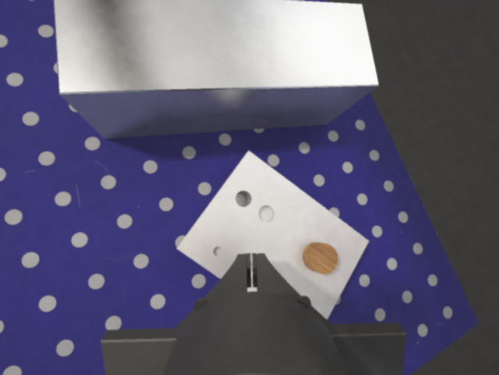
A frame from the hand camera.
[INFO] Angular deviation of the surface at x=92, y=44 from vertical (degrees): 90
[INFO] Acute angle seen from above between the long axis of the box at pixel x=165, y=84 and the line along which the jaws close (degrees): 7
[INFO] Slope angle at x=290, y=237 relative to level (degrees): 0
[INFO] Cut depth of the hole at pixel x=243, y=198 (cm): 2
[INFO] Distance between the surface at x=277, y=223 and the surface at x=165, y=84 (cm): 13
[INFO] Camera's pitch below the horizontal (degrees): 75
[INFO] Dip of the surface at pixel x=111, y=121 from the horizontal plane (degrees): 90
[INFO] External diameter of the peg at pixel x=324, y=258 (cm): 2
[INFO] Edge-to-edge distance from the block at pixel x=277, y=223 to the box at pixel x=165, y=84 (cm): 3
